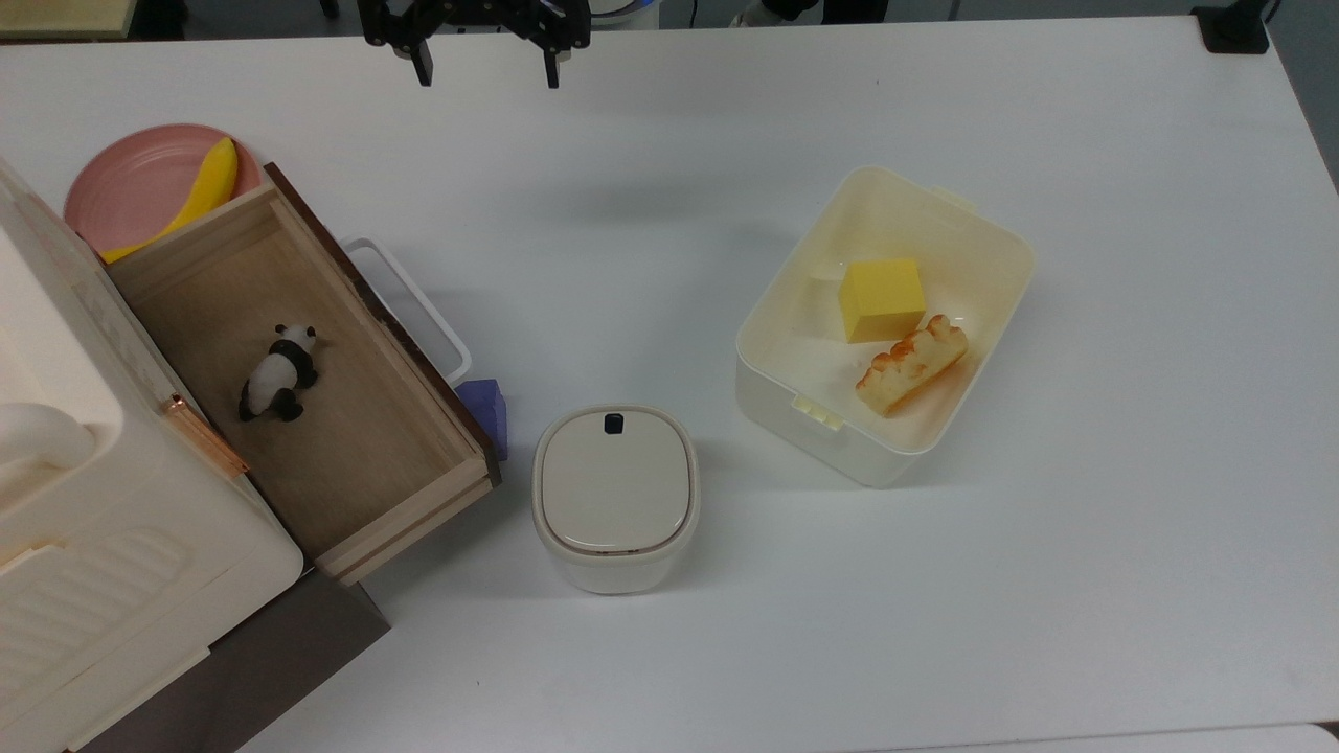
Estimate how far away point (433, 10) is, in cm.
59.6
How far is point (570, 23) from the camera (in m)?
0.616
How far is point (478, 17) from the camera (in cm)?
61.3
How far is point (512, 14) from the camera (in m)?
0.602
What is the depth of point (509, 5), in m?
0.602
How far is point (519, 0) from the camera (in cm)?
59.8
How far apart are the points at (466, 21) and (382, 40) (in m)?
0.062
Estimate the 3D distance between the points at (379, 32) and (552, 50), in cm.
11.6
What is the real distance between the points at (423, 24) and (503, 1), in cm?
5.7
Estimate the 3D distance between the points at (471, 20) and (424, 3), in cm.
3.1
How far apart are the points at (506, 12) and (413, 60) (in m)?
0.091
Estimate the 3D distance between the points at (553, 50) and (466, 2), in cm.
6.8
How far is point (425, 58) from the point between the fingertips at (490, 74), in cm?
4.7
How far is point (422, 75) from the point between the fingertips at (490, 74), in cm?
4.9
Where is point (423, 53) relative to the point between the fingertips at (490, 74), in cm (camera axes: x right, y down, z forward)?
-4.3, -0.7, -2.3
